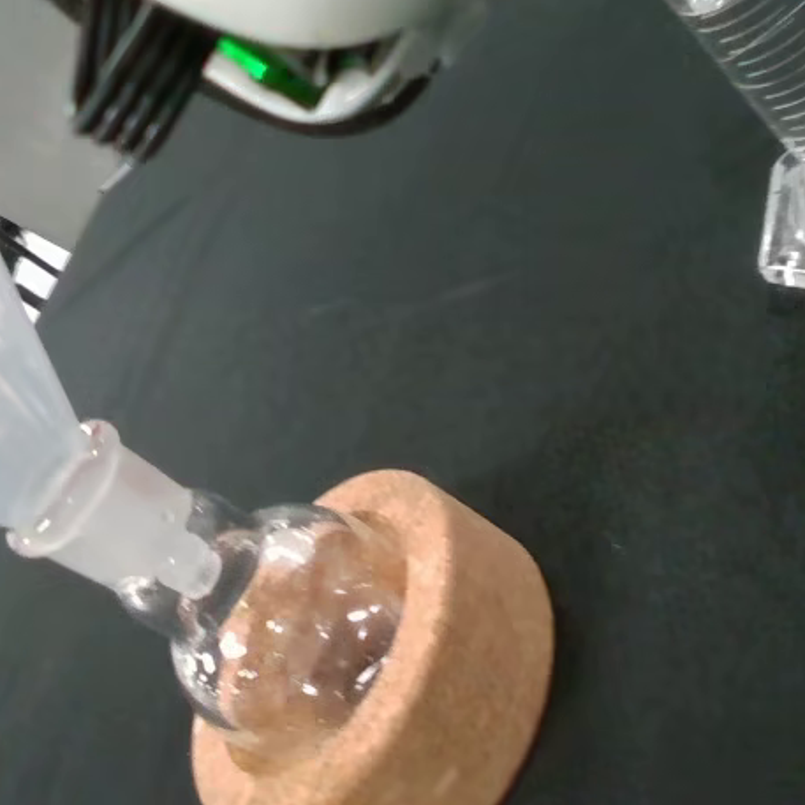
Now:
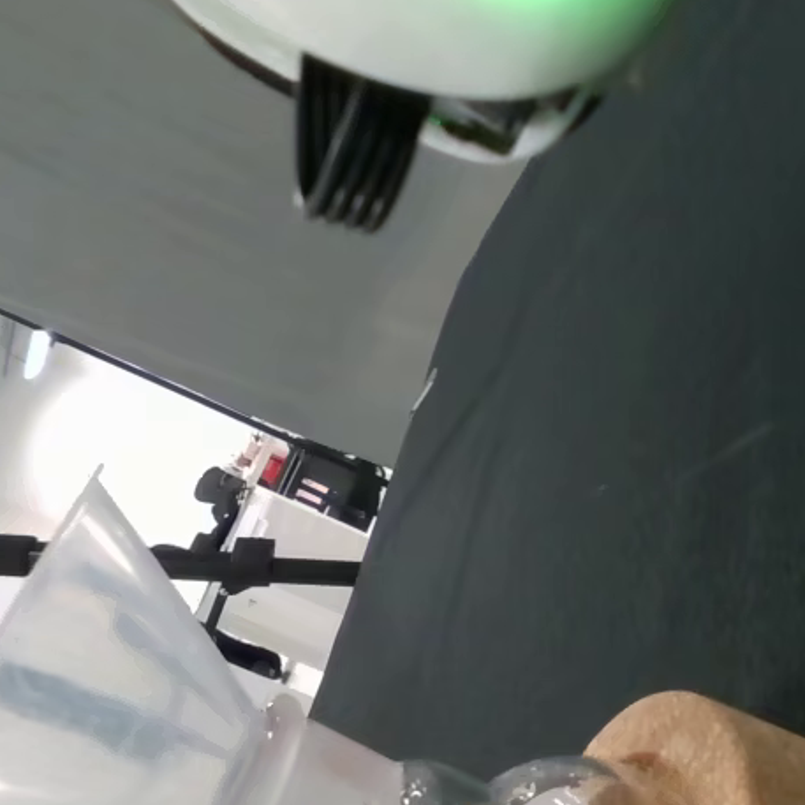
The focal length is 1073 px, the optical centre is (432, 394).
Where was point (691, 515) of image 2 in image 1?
[404, 343]
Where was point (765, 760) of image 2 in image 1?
[460, 521]
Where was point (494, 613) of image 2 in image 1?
[192, 399]
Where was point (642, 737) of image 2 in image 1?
[363, 499]
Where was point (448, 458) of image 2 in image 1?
[148, 247]
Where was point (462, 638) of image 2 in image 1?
[153, 416]
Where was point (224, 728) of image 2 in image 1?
[63, 439]
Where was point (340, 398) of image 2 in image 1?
[0, 153]
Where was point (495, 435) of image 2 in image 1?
[208, 236]
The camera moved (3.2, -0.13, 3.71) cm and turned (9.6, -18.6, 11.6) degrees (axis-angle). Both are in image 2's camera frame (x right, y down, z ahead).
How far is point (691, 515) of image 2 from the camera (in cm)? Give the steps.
Match in image 1: (404, 343)
Lens distortion: small
Without the rotation = (404, 343) rotated by (-9.6, 18.6, -11.6) degrees = (770, 496)
Disparity in x = 770 - 691 = 79 px
Pixels from centre = 770 - 432 = 338 px
Depth = (focal length × move right - pixels from centre × move ahead) / disparity = (1073 × 3.2 - 338 × 3.71) / 79 = (3433.6 - 1253.98) / 79 = 2179.62 / 79 = 27.6 cm
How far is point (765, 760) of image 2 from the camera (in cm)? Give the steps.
Match in image 1: (460, 521)
Lens distortion: small
Without the rotation = (460, 521) rotated by (-9.6, 18.6, -11.6) degrees = (879, 678)
Disparity in x = 879 - 765 = 114 px
Pixels from centre = 879 - 432 = 447 px
Depth = (focal length × move right - pixels from centre × move ahead) / disparity = (1073 × 3.2 - 447 × 3.71) / 114 = (3433.6 - 1658.37) / 114 = 1775.23 / 114 = 15.6 cm
